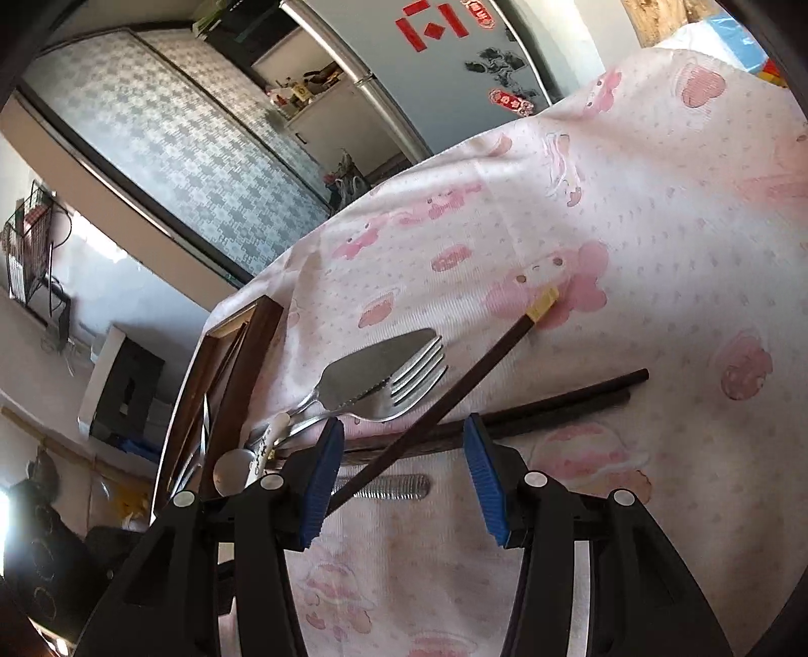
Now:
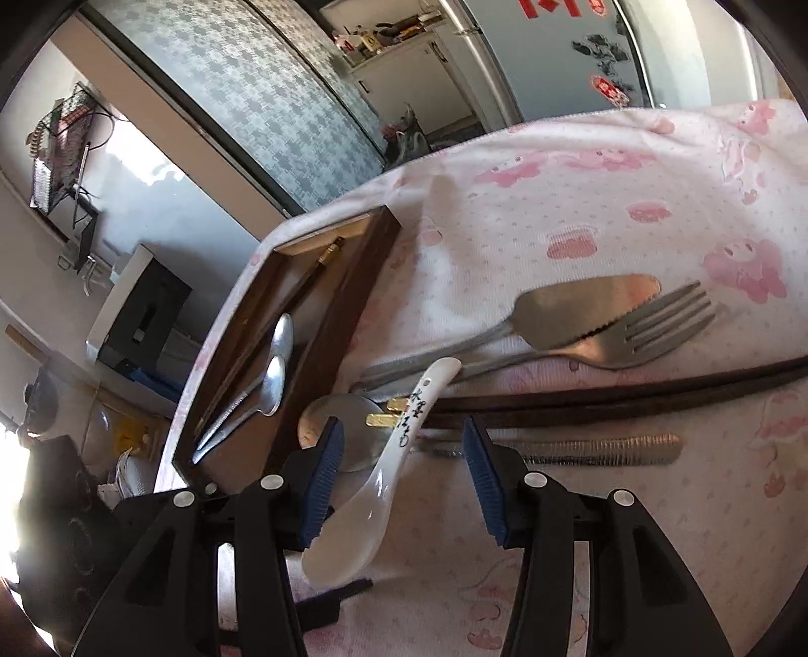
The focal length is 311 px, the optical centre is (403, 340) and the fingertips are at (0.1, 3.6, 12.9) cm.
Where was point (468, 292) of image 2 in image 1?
[305, 366]
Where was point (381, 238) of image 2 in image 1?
[262, 325]
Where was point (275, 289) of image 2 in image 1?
[212, 367]
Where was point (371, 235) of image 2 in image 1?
[254, 323]
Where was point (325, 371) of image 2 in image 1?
[228, 435]
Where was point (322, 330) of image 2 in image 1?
[222, 406]
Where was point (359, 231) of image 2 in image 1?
[249, 319]
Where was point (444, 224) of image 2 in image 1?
[303, 305]
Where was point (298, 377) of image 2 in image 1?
[210, 442]
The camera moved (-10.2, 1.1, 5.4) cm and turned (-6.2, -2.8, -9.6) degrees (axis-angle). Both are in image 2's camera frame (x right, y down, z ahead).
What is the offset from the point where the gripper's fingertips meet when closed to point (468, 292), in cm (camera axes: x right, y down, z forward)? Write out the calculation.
Same point in image 1: (305, 366)
Lens distortion: small
With the camera's turn undone = (305, 366) rotated by (6.2, 2.8, 9.6) degrees = (321, 317)
Disparity in x = 321 - 468 = -147 px
Pixels from centre = 321 - 403 = -82 px
Depth = (focal length * move right - pixels from centre * move ahead) / disparity = (311 * (-10.2) - (-82) * 5.4) / (-147) = (-3172.2 - (-442.8)) / (-147) = -2729.4 / (-147) = 18.6 cm
Right of the camera = (x - centre x) * depth / focal length = (468 - 403) * 18.6 / 311 = 3.9 cm
Down from the camera = (y - centre y) * depth / focal length = (292 - 340) * 18.6 / 311 = -2.9 cm
Offset = (right, down, depth) - fingertips = (3.9, -2.9, 18.6) - (0.1, 3.6, 12.9) = (3.8, -6.5, 5.7) cm
Between the fingers? no
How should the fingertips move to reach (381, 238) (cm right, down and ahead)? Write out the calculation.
Same point in image 1: (262, 325)
Lens distortion: too large to triangulate
Depth by eye ~ 24.0 cm
Right of the camera ~ -1.7 cm
Down from the camera ~ -8.2 cm
Offset = (right, down, depth) - fingertips = (-1.7, -8.2, 24.0) - (0.1, 3.6, 12.9) = (-1.8, -11.8, 11.1) cm
Between the fingers? no
